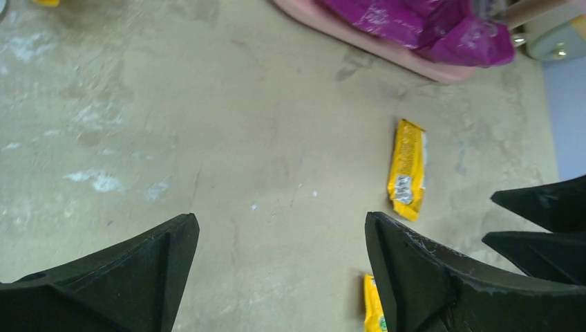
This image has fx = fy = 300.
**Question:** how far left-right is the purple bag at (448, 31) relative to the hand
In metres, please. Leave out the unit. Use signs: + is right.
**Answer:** +0.177

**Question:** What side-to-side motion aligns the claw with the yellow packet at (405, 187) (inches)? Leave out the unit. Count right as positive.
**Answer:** +5.6

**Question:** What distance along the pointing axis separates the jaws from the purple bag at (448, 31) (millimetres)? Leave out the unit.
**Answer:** 253

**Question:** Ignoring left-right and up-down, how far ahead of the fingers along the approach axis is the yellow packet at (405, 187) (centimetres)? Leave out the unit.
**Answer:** 15.1

